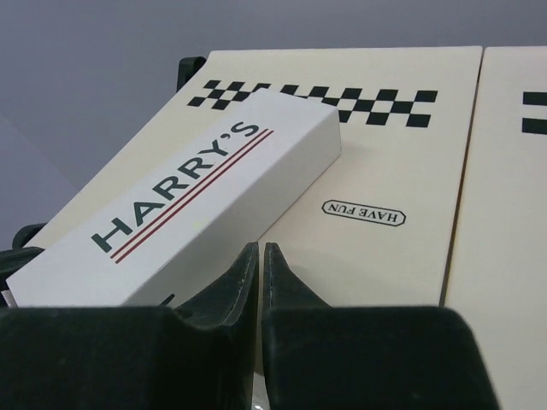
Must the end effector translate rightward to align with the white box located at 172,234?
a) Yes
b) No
b) No

